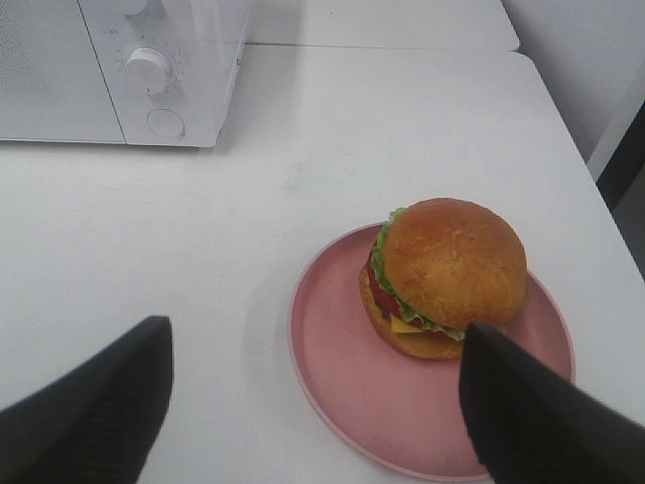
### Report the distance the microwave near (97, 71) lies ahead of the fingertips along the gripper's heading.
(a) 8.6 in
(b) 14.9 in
(b)

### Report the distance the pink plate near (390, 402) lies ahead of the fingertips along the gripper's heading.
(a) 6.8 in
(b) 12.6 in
(a)

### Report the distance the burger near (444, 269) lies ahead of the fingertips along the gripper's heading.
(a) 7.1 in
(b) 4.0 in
(a)

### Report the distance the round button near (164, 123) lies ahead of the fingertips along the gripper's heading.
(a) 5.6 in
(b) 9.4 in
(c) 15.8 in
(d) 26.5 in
(c)

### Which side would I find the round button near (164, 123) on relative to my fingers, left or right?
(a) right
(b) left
(b)

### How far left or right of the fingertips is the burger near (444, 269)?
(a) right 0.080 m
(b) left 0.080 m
(a)

